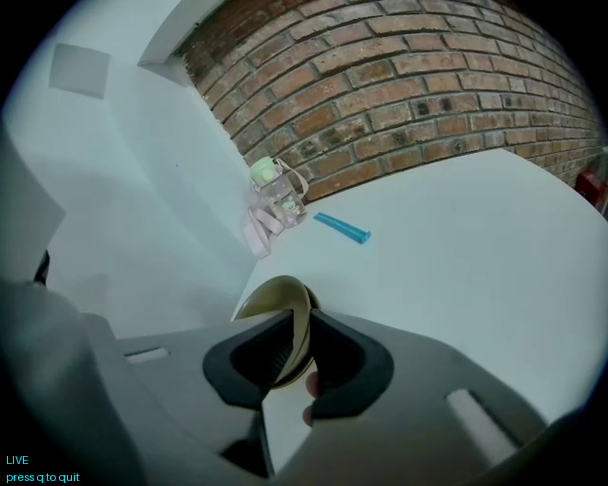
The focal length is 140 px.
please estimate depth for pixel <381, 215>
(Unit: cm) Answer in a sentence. Its depth is about 24.5 centimeters.
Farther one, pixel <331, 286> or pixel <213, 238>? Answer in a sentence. Pixel <213, 238> is more distant.
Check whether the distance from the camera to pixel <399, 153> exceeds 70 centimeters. no
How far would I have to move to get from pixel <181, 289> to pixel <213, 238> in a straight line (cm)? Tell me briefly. Looks like 12.1 centimeters.
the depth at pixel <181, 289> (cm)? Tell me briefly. 20.3 centimeters, roughly.
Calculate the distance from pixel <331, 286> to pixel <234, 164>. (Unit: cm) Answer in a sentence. I get 40.7 centimeters.
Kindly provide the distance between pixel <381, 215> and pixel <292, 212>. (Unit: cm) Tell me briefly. Around 20.4 centimeters, point to point.
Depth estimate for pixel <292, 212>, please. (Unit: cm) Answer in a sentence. I'd say 35.0 centimeters.
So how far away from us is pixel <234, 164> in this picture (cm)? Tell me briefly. 36.1 centimeters from the camera.
